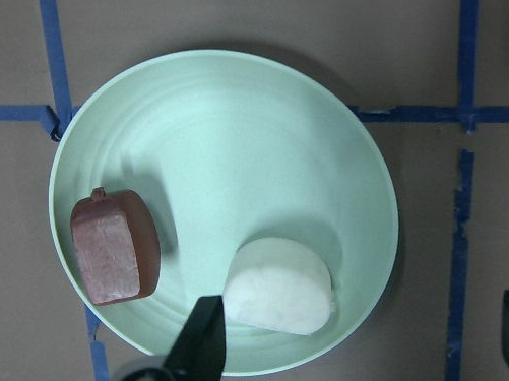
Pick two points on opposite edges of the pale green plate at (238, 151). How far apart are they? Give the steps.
Actual span ≈ 19.6 cm
Opposite edges: (53, 164), (394, 256)
Span in the image = √((394 - 53)² + (256 - 164)²) = 353 px
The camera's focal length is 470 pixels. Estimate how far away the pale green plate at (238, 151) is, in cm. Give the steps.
Depth = focal length · actual span / span in the image = 470 · 19.6 / 353 = 26.1 cm
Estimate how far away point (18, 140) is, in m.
0.286
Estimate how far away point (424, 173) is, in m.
0.277
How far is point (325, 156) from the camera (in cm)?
27.0
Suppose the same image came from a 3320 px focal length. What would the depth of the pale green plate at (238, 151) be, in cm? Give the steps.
Depth = focal length · actual span / span in the image = 3320 · 19.6 / 353 = 184.3 cm
